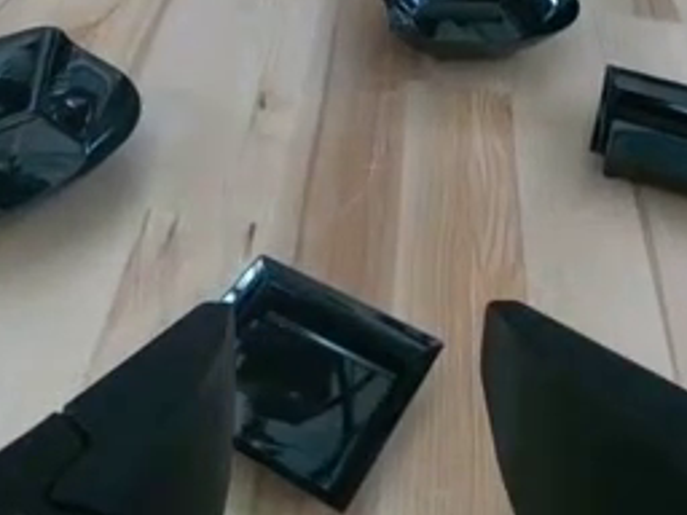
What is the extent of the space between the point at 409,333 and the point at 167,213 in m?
0.098

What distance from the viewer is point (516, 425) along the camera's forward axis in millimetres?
97

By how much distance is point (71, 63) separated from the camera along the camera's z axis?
1.005ft

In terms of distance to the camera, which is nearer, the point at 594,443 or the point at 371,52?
the point at 594,443

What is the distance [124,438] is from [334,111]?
0.290m

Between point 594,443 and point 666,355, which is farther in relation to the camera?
point 666,355

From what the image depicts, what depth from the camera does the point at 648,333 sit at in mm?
286

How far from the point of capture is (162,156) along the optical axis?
12.60 inches

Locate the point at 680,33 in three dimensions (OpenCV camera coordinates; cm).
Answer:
(16.0, -10.7, 41.8)

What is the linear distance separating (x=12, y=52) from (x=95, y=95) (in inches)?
1.41

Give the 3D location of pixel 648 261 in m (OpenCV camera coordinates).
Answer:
(0.105, 0.001, 0.308)

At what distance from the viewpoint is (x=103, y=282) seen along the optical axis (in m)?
0.276

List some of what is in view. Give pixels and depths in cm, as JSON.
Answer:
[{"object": "square plate", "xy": [328, 376], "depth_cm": 25.1}]

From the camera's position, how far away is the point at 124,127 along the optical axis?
29.3 centimetres

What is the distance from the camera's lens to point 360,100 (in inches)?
14.03

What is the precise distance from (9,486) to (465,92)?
327mm

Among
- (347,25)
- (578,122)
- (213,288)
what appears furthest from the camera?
(347,25)

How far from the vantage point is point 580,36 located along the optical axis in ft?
1.338
